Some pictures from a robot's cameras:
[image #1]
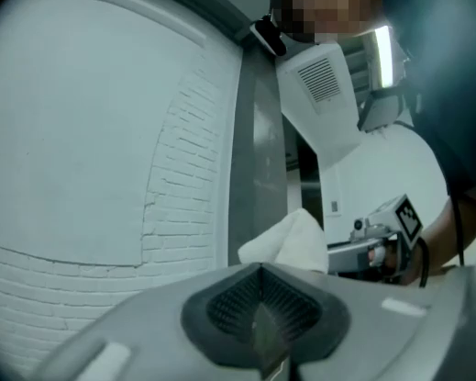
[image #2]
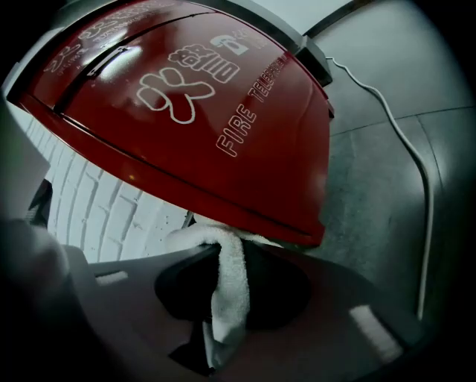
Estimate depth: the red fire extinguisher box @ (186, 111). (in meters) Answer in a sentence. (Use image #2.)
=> The camera's distance to the red fire extinguisher box @ (186, 111) comes out to 0.06 m.
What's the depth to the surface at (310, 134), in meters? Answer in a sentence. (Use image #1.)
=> The camera sees the surface at (310, 134) at a depth of 2.21 m.
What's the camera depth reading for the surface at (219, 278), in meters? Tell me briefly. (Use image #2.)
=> The surface at (219, 278) sits 0.09 m from the camera.
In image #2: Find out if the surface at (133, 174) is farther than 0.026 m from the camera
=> Yes.
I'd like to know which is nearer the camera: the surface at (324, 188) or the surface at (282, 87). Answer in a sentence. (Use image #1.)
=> Checking the surface at (324, 188) against the surface at (282, 87), the one with less depth is the surface at (282, 87).
